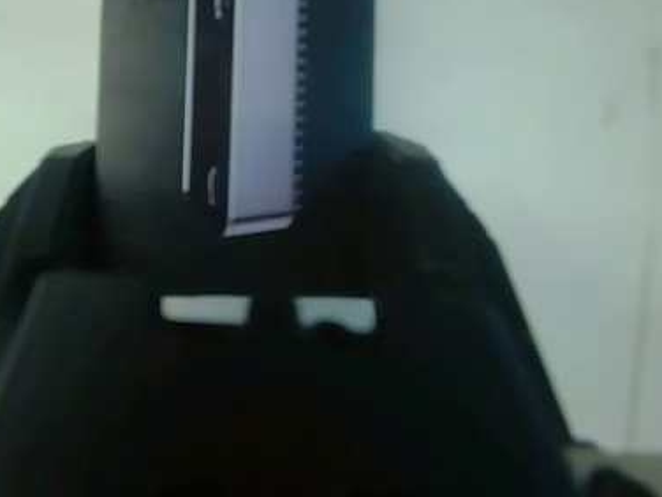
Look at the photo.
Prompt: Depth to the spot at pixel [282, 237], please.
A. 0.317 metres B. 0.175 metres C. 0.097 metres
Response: C. 0.097 metres

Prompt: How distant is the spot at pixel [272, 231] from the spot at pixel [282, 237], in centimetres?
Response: 0.2 centimetres

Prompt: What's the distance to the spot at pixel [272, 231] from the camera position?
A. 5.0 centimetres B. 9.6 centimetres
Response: B. 9.6 centimetres

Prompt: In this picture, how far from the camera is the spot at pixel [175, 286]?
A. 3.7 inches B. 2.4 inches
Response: A. 3.7 inches

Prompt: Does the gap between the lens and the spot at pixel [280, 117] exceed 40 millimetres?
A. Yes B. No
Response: A. Yes

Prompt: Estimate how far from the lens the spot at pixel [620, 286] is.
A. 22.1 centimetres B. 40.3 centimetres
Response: A. 22.1 centimetres

